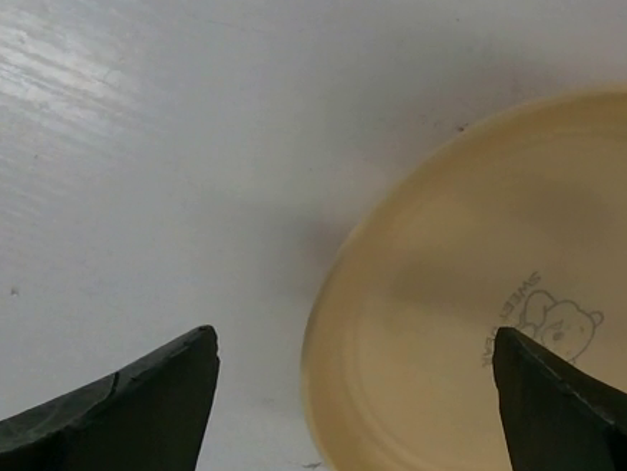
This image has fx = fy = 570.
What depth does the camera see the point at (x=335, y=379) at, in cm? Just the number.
20.7
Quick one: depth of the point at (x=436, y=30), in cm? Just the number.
16.8
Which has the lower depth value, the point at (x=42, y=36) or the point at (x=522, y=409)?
point at (x=522, y=409)
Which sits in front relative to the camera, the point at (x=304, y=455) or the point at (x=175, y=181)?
point at (x=175, y=181)
